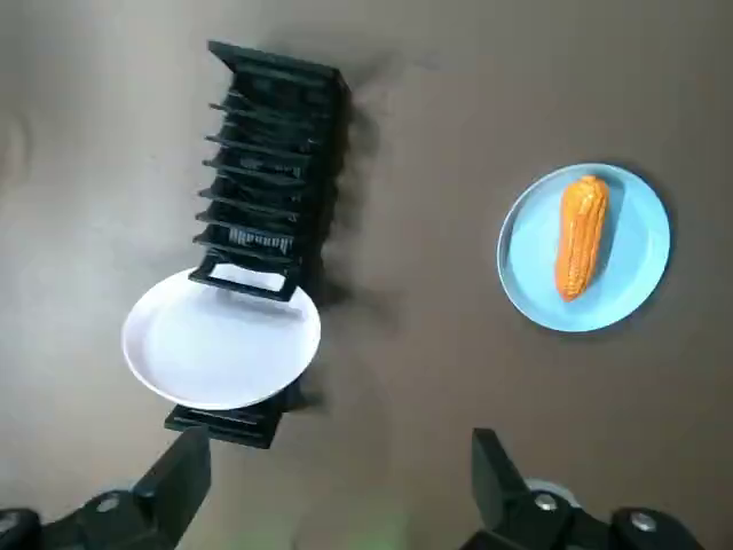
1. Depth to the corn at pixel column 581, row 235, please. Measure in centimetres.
45.3 cm
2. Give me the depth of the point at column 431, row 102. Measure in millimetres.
467 mm
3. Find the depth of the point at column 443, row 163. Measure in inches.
19.0 in
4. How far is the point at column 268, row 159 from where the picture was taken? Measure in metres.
0.453 m
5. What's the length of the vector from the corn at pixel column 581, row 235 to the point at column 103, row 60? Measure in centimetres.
53.4 cm
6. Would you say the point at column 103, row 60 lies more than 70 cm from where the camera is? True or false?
false
